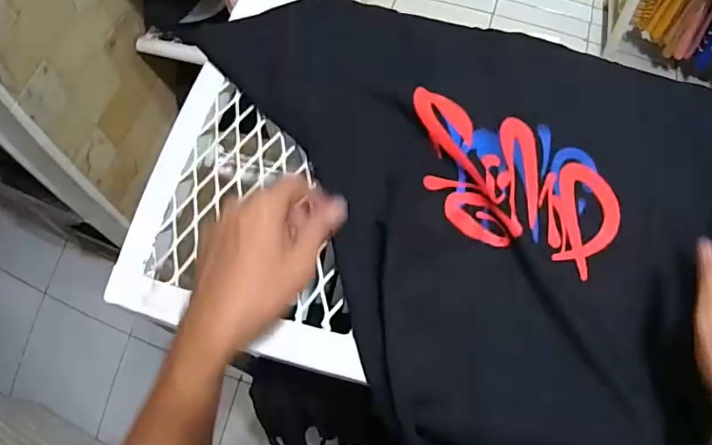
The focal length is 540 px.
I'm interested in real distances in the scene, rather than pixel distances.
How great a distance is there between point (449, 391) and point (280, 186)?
8.14 inches

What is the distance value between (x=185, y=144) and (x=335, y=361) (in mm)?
266

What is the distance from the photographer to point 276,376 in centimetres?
67.2

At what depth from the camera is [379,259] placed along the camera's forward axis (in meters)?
0.445

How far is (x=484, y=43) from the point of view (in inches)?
22.31

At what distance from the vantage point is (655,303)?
427 mm

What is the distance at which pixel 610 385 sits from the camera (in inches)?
15.70

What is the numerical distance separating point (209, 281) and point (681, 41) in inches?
72.83

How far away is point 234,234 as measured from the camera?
1.208 feet

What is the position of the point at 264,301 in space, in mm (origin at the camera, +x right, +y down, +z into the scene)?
(-64, 54, 365)

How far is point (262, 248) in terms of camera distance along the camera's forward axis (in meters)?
0.368

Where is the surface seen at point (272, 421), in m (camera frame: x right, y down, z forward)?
(-0.128, 0.289, 0.745)

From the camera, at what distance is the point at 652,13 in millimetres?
1546

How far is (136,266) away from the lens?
0.480m

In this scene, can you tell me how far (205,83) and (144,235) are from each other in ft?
0.589

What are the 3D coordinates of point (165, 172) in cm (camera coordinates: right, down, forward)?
(-19.4, -4.9, 51.9)
